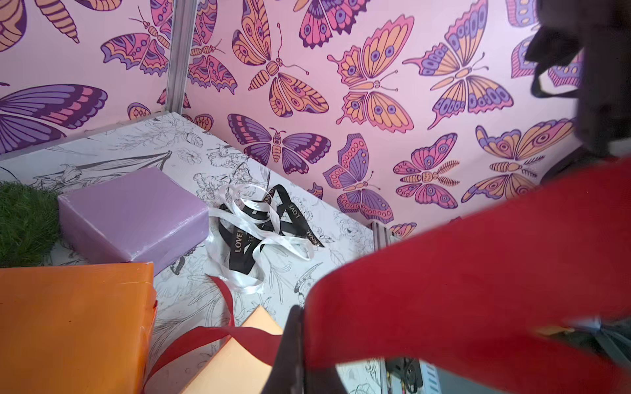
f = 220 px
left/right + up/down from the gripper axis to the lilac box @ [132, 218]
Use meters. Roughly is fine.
The gripper should go 0.23 meters left and 0.07 meters down.
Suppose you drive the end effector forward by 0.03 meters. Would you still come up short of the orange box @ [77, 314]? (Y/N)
Y.
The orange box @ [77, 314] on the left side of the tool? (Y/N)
Y.
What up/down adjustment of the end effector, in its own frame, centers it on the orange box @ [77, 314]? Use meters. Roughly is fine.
Go 0.10 meters down.
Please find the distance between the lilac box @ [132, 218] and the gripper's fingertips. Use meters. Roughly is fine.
That's about 0.31 meters.
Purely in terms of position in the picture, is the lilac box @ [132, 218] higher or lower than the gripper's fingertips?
In the picture, the lilac box @ [132, 218] appears higher than the gripper's fingertips.
